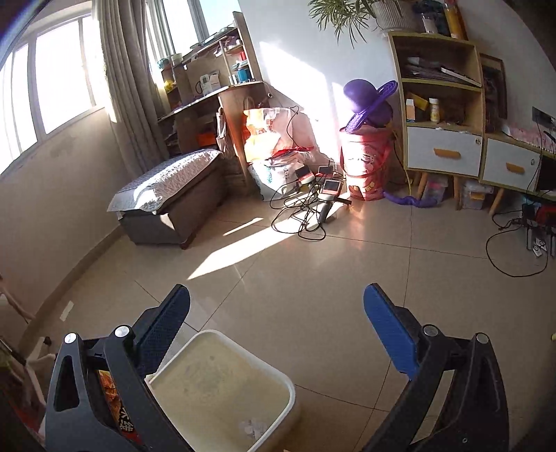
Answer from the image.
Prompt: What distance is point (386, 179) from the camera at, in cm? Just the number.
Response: 97.0

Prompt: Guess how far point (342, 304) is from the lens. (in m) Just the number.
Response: 0.606

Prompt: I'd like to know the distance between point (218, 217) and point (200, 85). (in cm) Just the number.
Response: 108.7

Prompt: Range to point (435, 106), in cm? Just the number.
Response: 57.8

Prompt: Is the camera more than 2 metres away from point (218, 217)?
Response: no

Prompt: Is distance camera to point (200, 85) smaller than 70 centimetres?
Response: no

